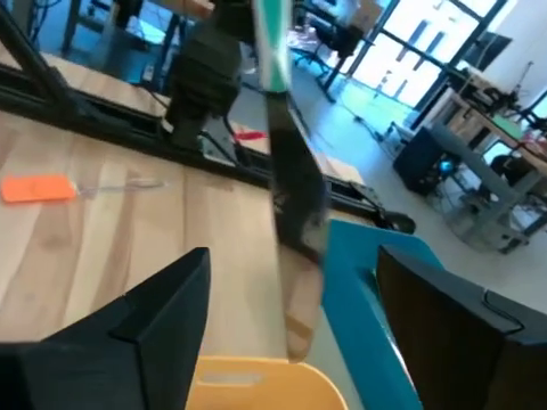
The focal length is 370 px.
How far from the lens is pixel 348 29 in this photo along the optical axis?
13.359 feet

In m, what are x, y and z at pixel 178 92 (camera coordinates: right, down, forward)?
(-0.119, -0.140, 0.459)

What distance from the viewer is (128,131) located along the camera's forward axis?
0.468 m

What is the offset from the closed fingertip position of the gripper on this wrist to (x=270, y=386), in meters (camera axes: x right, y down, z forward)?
(-0.010, 0.106, 0.144)

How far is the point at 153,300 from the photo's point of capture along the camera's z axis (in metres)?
0.072

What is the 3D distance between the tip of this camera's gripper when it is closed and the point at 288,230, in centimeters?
1.9

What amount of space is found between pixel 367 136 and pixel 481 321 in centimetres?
414.9

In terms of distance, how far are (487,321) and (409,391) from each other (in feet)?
0.976

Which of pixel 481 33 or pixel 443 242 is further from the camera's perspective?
pixel 481 33

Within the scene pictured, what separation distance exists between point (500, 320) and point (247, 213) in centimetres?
43.7

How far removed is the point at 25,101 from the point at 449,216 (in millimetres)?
3461

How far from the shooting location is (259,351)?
0.343m

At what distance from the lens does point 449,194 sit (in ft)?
11.447

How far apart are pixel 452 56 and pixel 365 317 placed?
4.693m

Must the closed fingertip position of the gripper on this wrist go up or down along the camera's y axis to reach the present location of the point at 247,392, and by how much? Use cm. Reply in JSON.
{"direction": "down", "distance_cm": 11.0}

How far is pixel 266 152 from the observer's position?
0.623 meters

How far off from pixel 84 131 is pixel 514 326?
1.587 ft

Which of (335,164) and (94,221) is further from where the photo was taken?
(335,164)

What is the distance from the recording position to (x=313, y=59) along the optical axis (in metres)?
4.586

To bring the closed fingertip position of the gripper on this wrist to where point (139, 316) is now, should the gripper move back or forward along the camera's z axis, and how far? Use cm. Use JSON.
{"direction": "back", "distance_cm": 4.3}

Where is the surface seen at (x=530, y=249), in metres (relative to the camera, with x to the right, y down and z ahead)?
(2.559, 0.448, 3.714)

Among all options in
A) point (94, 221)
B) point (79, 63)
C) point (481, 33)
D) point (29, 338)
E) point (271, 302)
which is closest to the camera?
point (29, 338)

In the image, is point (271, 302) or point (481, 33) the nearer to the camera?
point (271, 302)

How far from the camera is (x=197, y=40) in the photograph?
41.4cm

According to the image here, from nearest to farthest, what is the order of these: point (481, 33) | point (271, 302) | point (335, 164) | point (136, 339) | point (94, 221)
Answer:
point (136, 339)
point (94, 221)
point (271, 302)
point (335, 164)
point (481, 33)

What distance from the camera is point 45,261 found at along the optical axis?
1.001 feet

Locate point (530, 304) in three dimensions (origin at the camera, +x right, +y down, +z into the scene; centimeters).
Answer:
(191.3, 74.3, 277.7)
